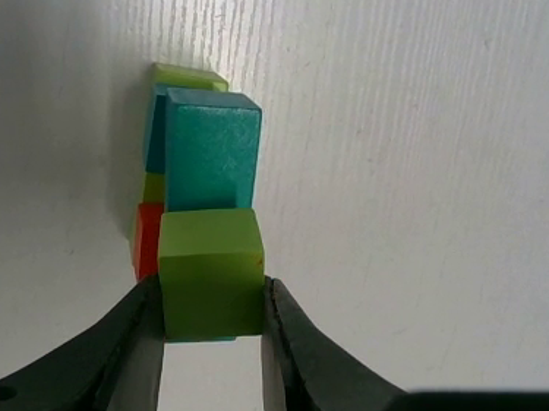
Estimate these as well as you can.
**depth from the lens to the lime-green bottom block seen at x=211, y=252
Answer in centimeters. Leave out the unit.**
13.5

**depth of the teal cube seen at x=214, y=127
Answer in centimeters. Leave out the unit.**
15.5

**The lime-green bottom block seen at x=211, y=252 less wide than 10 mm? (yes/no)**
no

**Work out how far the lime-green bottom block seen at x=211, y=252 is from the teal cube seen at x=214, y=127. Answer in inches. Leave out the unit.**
1.5

